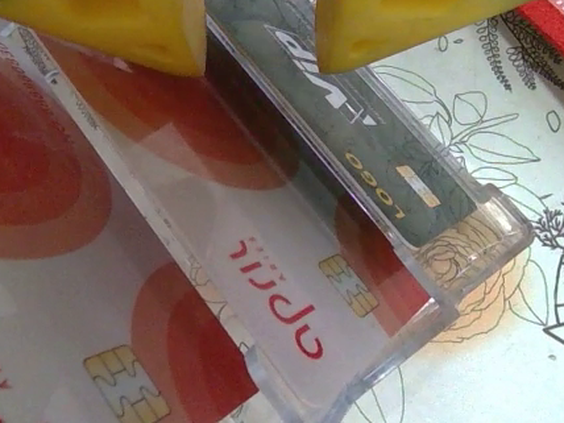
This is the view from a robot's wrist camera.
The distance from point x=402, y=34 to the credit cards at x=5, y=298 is 2.5 inches.
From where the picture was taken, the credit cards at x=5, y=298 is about 2.1 inches away.
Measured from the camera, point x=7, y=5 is 2.6 inches away.
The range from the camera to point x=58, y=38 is 3.1 inches.
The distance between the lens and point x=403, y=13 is 2.9 inches.
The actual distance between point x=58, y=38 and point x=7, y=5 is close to 0.5 inches.
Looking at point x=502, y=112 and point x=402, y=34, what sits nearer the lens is point x=402, y=34.
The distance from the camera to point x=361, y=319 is 3.0 inches.
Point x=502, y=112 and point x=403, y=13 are 2.9 inches apart.
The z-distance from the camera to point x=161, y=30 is 2.9 inches.
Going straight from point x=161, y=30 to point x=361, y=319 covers 2.0 inches.
